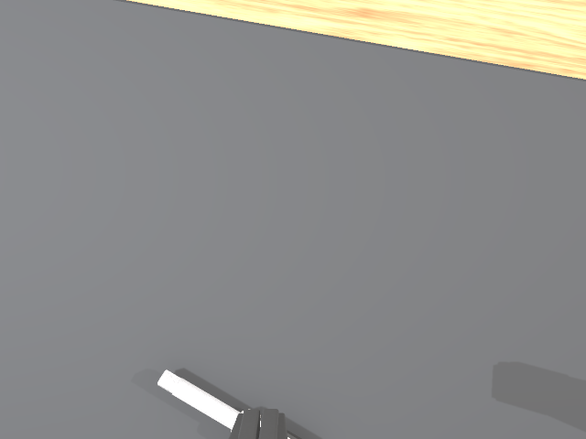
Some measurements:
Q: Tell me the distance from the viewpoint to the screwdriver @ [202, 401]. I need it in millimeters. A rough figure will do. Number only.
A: 276
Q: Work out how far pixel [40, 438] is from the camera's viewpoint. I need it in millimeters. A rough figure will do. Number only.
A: 291
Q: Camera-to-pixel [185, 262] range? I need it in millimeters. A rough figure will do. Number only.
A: 289
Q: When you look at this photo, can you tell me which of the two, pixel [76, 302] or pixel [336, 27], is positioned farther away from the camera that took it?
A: pixel [336, 27]
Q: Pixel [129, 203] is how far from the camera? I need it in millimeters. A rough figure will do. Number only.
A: 288
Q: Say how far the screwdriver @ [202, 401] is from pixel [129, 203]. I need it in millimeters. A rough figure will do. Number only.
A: 117
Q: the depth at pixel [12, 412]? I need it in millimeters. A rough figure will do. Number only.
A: 291
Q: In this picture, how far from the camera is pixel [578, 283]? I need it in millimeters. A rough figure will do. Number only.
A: 289
